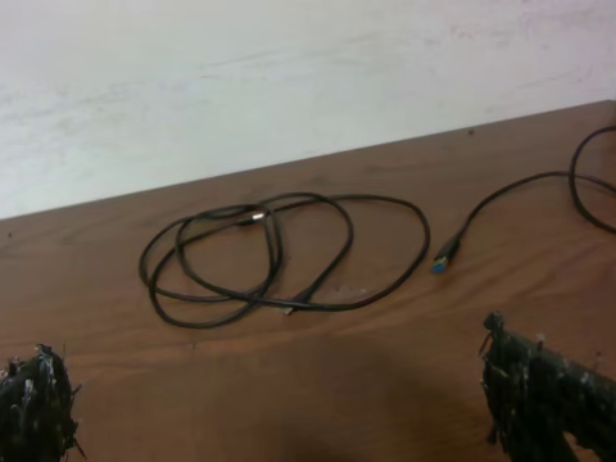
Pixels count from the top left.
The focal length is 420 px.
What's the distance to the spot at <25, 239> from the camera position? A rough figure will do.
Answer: Seen from the camera, the spot at <25, 239> lies at a depth of 52 centimetres.
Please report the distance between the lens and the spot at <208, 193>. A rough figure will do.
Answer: The distance from the camera to the spot at <208, 193> is 57 centimetres.
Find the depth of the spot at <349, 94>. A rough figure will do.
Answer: The spot at <349, 94> appears at a camera distance of 59 centimetres.
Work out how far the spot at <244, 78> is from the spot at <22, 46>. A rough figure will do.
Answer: Measured in 3D, the distance from the spot at <244, 78> to the spot at <22, 46> is 28 centimetres.
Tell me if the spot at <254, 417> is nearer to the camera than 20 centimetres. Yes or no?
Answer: no
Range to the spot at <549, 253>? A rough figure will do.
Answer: The z-distance from the camera to the spot at <549, 253> is 38 centimetres.
